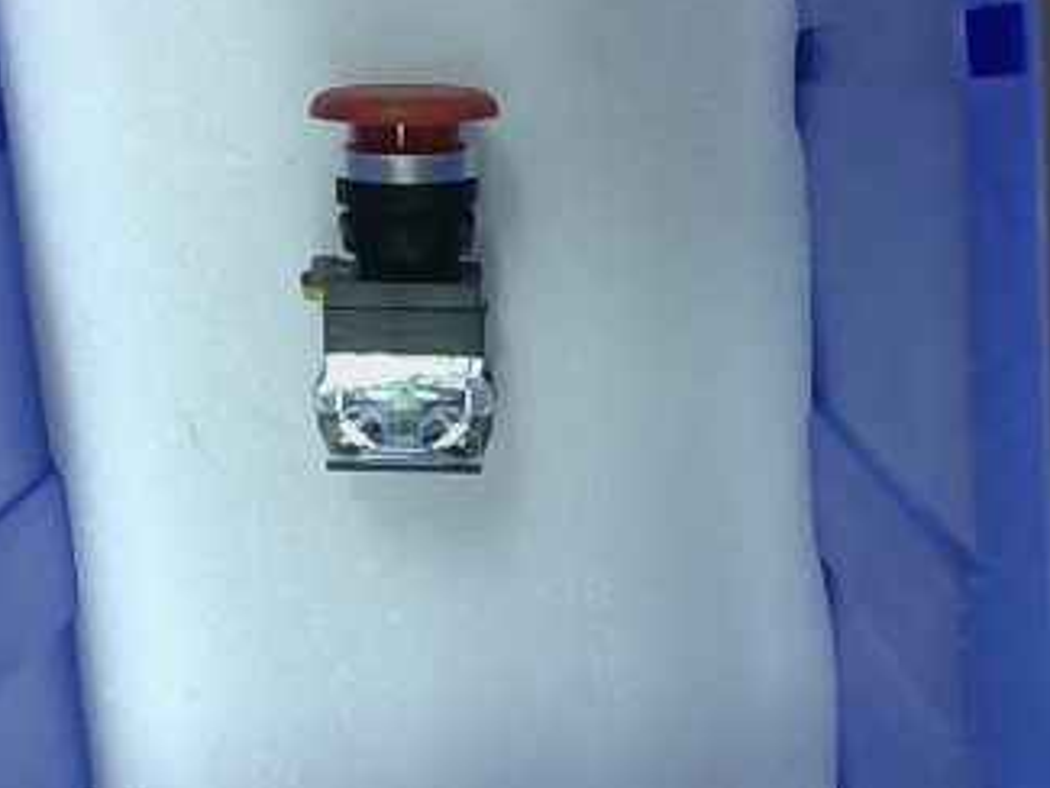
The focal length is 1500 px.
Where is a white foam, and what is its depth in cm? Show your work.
Position in the image: (518, 699)
Edge pixels: (50, 410), (806, 342)
Span in pixels = sqrt((806 - 50)^2 + (410 - 342)^2) = 759 px
True span: about 16.9 cm
Depth = focal length * true span / span in pixels = 1500 * 16.9 / 759 = 33.4 cm
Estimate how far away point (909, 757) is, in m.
0.276
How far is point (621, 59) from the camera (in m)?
0.322
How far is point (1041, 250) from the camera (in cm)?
22.0
